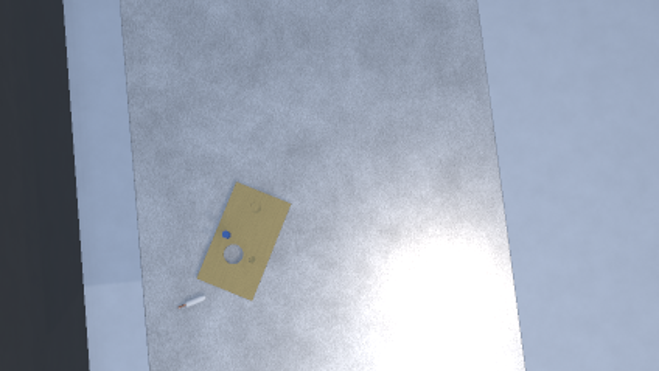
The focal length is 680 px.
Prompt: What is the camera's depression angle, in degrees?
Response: 83°

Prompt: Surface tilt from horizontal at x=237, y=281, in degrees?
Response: 0°

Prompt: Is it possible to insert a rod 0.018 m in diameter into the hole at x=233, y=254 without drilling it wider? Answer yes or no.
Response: yes

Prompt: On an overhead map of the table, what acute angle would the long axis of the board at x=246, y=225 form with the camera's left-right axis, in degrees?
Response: 69°

